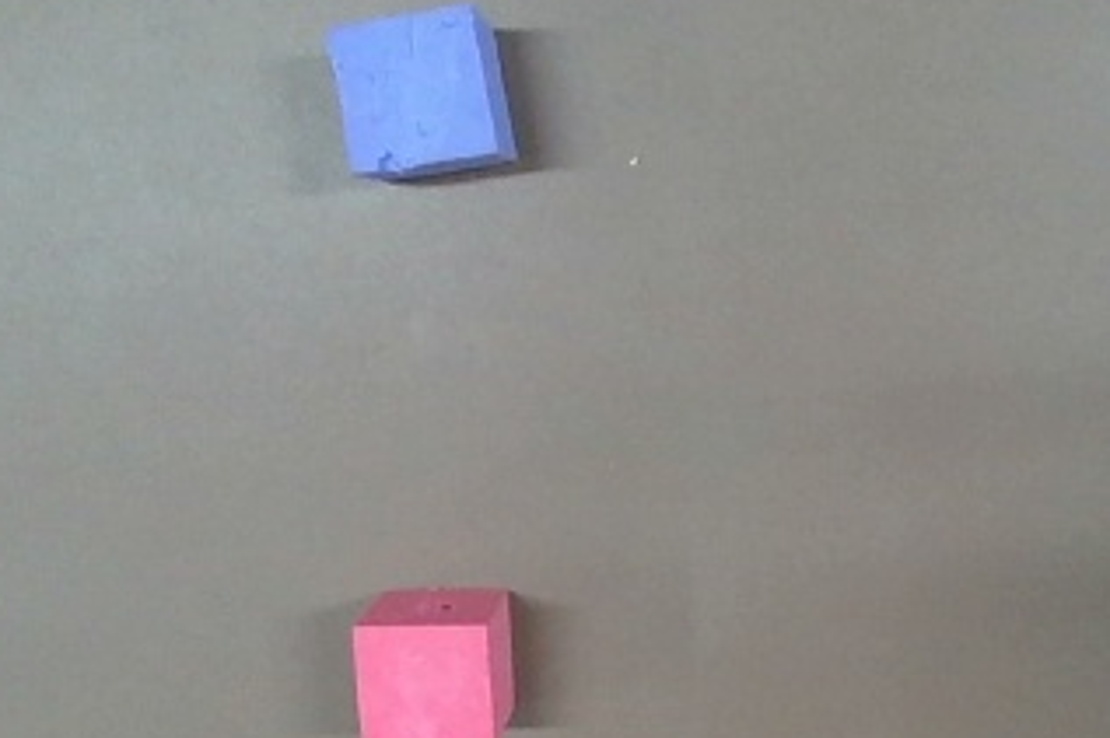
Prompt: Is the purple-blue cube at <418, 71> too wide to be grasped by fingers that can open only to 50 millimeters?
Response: yes

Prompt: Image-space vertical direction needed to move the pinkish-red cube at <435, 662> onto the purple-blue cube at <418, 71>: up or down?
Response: up

